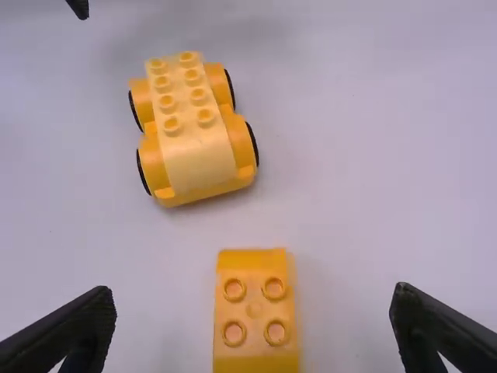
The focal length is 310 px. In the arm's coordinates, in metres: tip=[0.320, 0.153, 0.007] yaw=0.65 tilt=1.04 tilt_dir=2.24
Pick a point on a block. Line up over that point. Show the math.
Block: at (255, 311)
Where the gripper would land: (253, 316)
Error right in the image: about 0.001 m
Error up in the image: about 0.002 m
Image right, in the arm's axes = (cos(yaw), sin(yaw)) = (cos(0.65), sin(0.65)) = (0.796, 0.605)
Image up, in the arm's axes = (-sin(yaw), cos(yaw)) = (-0.605, 0.796)
Move = error right * image right + error up * image up = 0.001 * (0.796, 0.605) + 0.002 * (-0.605, 0.796) = (0.000, 0.002) m
Goal = tip + move = (0.320, 0.153) + (0.000, 0.002) = (0.320, 0.155) m
Distance to move = sqrt(0.000^2 + 0.002^2) = 0.002 m
Lined up to begin with (within 0.02 m)? 0.002 < 0.02, so yes
